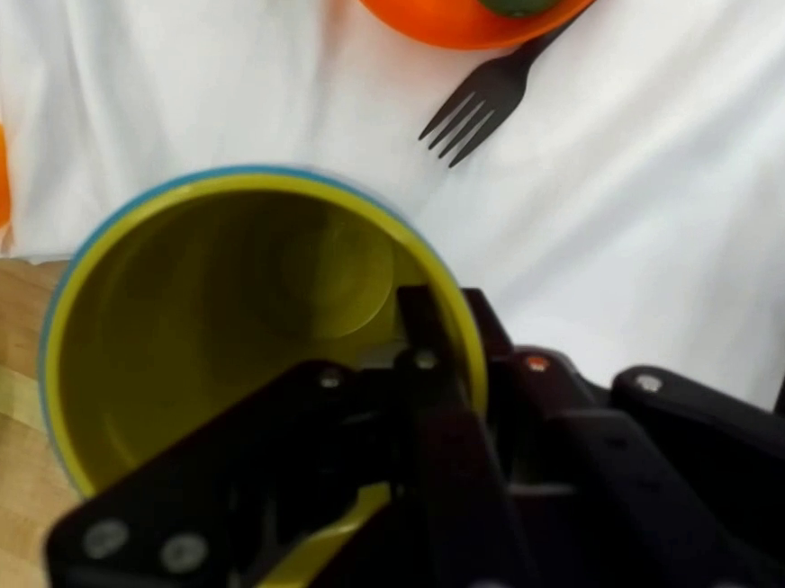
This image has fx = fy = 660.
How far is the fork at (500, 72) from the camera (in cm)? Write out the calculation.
Physical size ≈ 2.2 cm
Edges: (488, 60), (523, 95)
Size in the image = sqrt((523 - 488)^2 + (95 - 60)^2) = 49 px
Distance from the camera = focal length * physical size / size in the image = 660 * 2.2 / 49 = 29.6 cm
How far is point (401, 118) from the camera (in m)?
0.304
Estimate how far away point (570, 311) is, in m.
0.302
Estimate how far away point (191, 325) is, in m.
0.206
